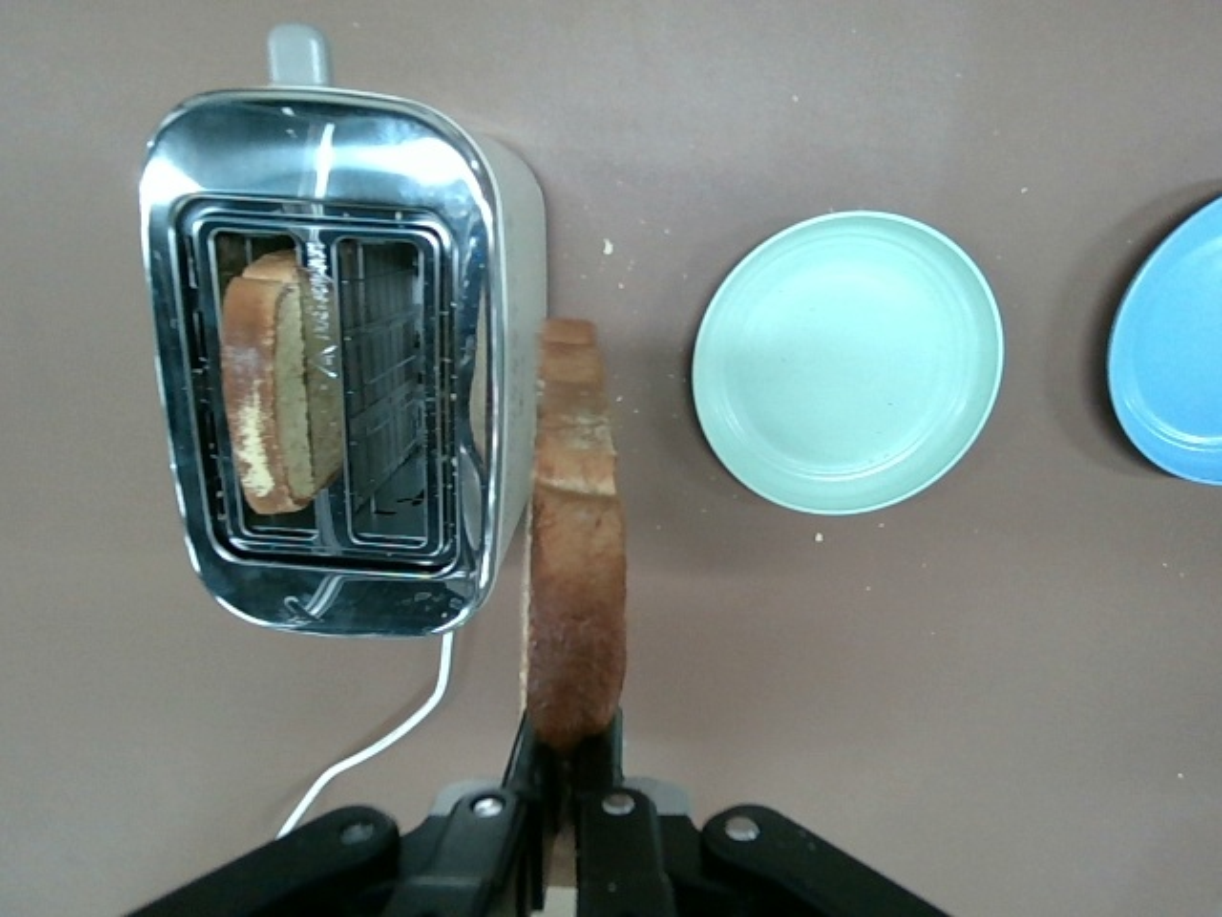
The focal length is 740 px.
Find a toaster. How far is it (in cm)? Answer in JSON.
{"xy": [405, 214], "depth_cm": 30.1}
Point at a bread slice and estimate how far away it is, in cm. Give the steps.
Pixel: (277, 310)
Opposite edges: (274, 253), (288, 511)
Span in pixels = sqrt((288 - 274)^2 + (511 - 253)^2) = 258 px
True span ≈ 10.7 cm
Distance from the camera = focal length * true span / span in pixels = 740 * 10.7 / 258 = 30.7 cm
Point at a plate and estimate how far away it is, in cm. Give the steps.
Pixel: (846, 363)
Opposite edges: (694, 362), (1001, 362)
Span in pixels = 1001 - 694 = 307 px
True span ≈ 19.8 cm
Distance from the camera = focal length * true span / span in pixels = 740 * 19.8 / 307 = 47.7 cm
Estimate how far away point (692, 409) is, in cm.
51.3
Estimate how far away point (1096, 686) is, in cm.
58.0
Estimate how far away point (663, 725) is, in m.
0.599
